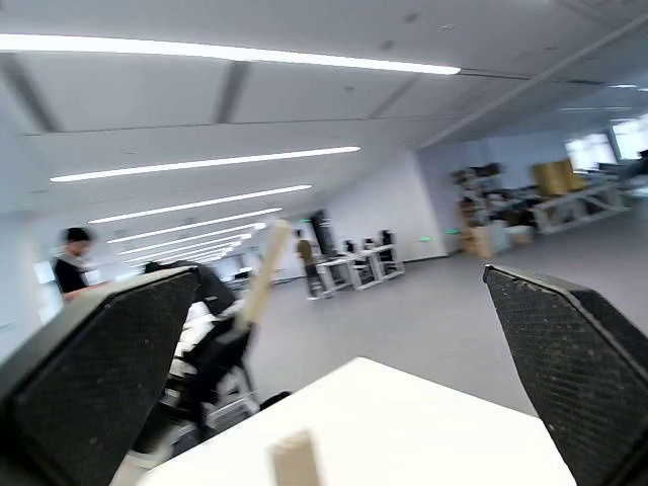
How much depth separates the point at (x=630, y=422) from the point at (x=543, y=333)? 2.0 centimeters
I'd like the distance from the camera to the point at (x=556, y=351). 6.7 centimeters
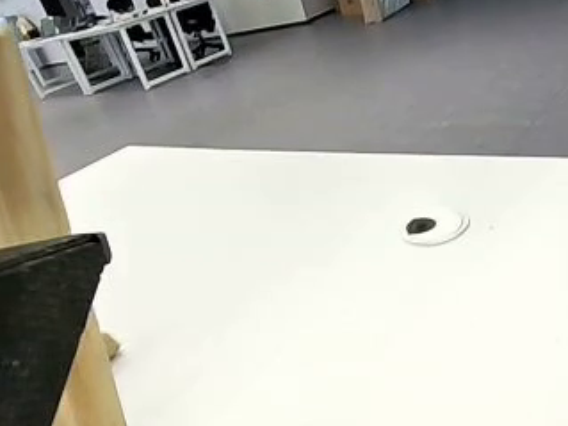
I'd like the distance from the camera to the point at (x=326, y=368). 34.2 centimeters
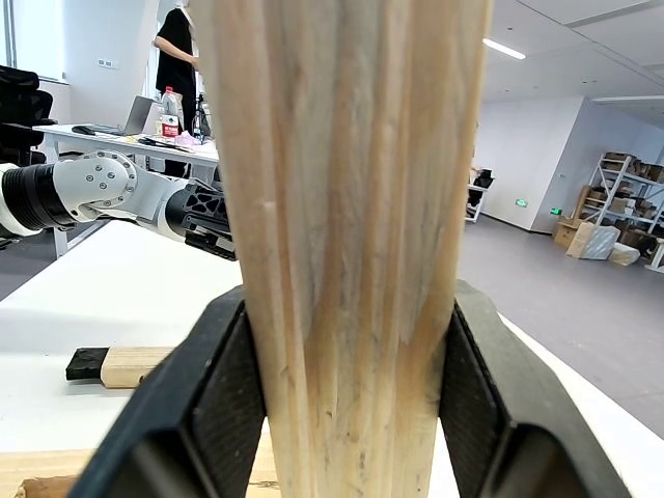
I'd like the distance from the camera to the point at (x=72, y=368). 27.2 centimeters
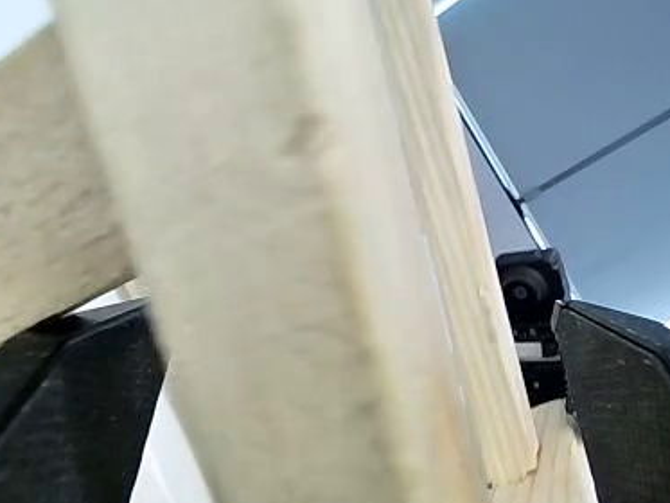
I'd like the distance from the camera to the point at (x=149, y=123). 4.9 centimeters
